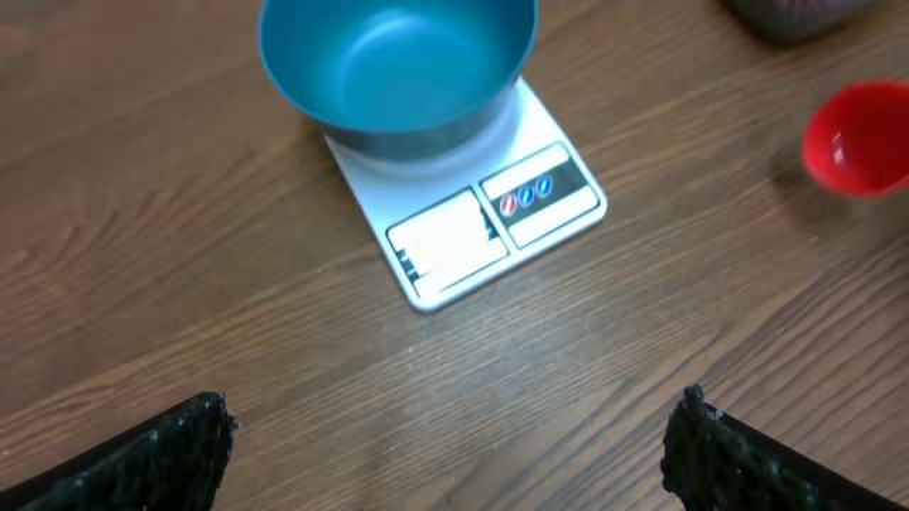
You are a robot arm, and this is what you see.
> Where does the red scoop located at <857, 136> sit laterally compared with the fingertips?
Right 0.249 meters
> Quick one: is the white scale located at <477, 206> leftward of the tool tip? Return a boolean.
False
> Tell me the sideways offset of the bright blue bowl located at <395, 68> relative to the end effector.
Left 0.044 meters
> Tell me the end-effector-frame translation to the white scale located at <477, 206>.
Right 0.015 meters, down 0.037 meters and forward 0.230 meters
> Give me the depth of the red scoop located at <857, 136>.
0.284 meters
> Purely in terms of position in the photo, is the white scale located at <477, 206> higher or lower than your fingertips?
Higher
